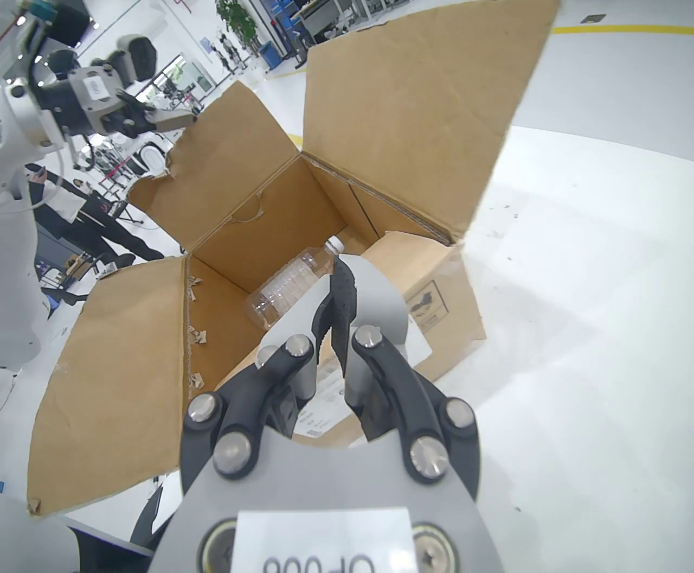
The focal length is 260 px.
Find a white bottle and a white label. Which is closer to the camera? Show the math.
White bottle: pixel (293, 281), depth ≈ 40.4 cm
White label: pixel (358, 540), depth ≈ 4.4 cm
Comparison: 4.4 < 40.4
Answer: white label
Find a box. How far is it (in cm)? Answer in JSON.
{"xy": [239, 217], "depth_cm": 39.0}
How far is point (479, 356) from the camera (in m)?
0.258
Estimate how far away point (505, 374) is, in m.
0.239
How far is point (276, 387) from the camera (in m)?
0.074
